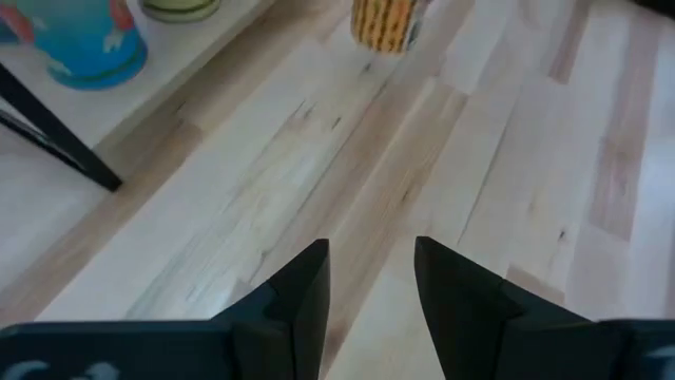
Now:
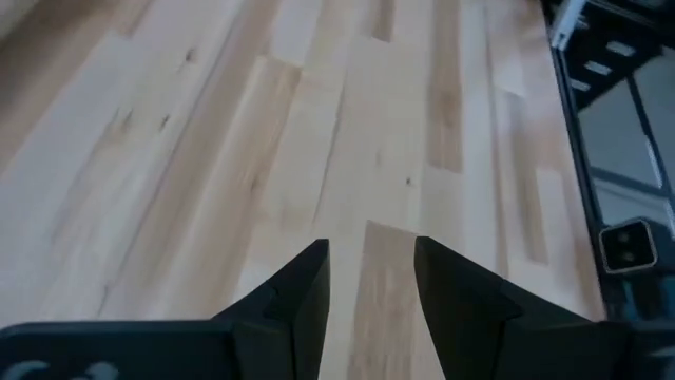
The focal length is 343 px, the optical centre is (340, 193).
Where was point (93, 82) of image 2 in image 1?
[288, 76]
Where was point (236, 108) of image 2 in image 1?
[401, 121]
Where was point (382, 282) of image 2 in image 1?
hidden
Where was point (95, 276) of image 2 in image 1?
[259, 240]
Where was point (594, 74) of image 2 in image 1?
out of view
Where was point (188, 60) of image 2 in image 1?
[366, 70]
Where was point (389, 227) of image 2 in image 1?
[533, 277]
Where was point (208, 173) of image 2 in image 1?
[366, 176]
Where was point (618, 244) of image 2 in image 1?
out of view
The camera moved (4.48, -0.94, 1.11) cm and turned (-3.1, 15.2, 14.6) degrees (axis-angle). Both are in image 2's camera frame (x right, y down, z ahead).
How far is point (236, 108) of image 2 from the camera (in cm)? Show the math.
Match in image 1: (401, 121)
Lens distortion: small
With the camera's turn undone = (401, 121) rotated by (3.1, -15.2, -14.6) degrees = (288, 100)
Parallax in x = 288 − 236 = 52 px
Pixels from centre = 288 − 340 = -52 px
Depth = (focal length × move right − pixels from centre × move ahead) / parallax = (343 × 4.48 − (-52) × 1.11) / 52 = (1536.64 − (-57.72)) / 52 = 1594.36 / 52 = 30.7 cm
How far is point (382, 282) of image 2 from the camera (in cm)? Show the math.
Match in image 1: hidden, so can't triangulate
Depth by eye ≈ 26.8 cm
